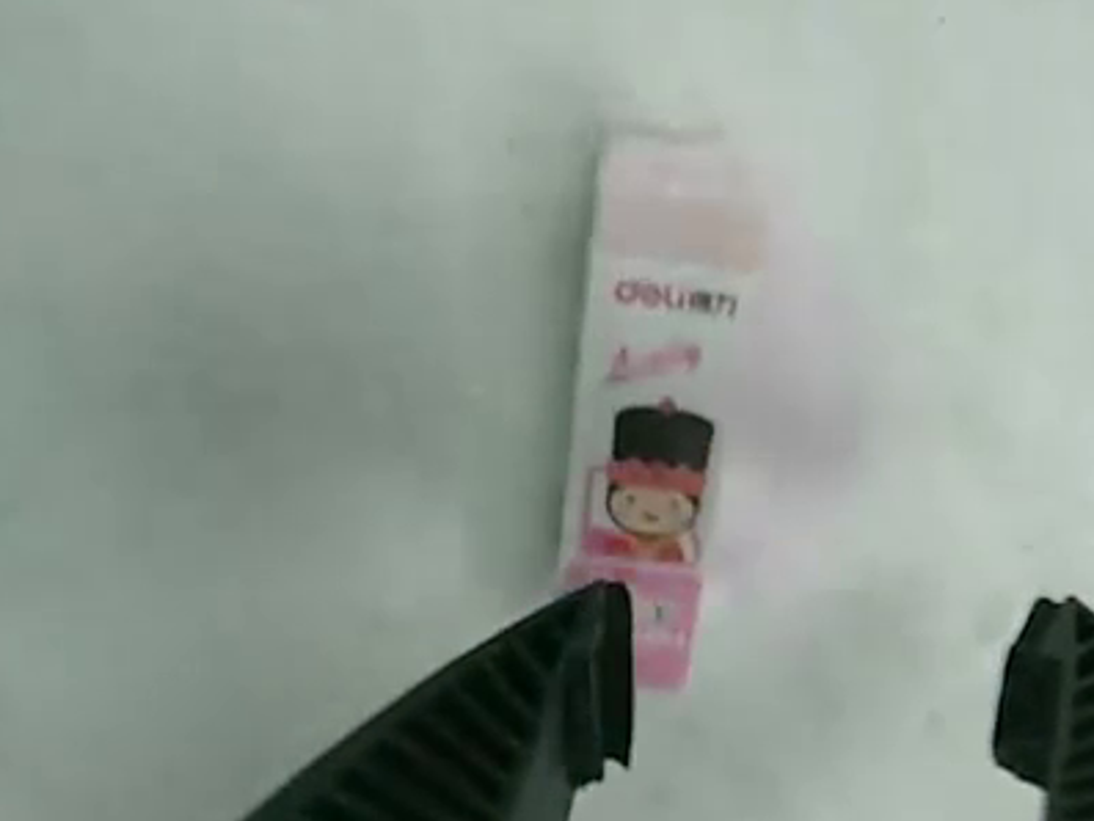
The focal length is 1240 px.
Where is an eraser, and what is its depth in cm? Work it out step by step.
Location: (662, 389)
Edges: (573, 401), (731, 420)
Apparent span = √((731 − 573)² + (420 − 401)²) = 159 px
Real span ≈ 1.9 cm
Distance = focal length × real span ÷ apparent span = 1240 × 1.9 ÷ 159 = 14.8 cm
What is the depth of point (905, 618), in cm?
16.9
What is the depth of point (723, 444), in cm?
15.6
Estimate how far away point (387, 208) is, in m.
0.146
